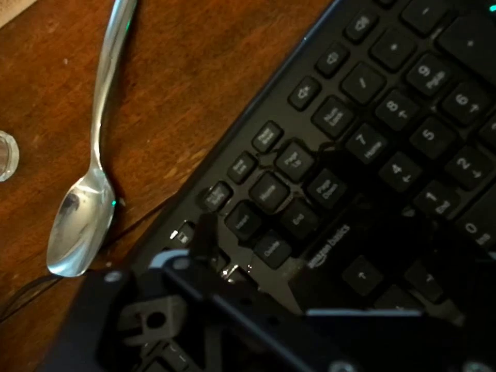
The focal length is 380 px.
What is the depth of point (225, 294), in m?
0.093
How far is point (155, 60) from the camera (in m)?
0.223
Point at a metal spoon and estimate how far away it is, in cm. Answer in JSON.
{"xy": [81, 221], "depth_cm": 22.1}
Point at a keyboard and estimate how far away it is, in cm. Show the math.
Location: (368, 85)
Endpoints: (260, 91), (471, 261)
Apparent span = √((471 − 260)² + (261 − 91)²) = 271 px
True span ≈ 11.5 cm
Distance = focal length × true span ÷ apparent span = 380 × 11.5 ÷ 271 = 16.1 cm
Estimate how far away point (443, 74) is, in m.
0.160
